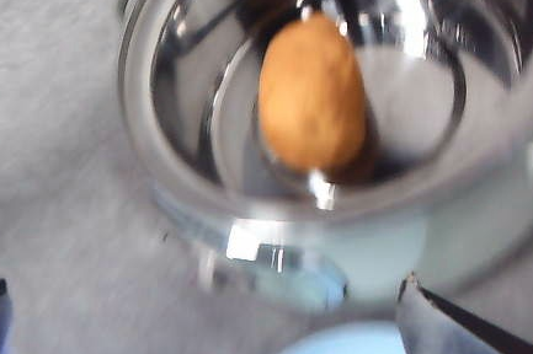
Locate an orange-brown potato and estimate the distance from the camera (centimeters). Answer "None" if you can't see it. (310, 97), 30.2 centimetres
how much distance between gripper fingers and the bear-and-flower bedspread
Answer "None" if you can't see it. None
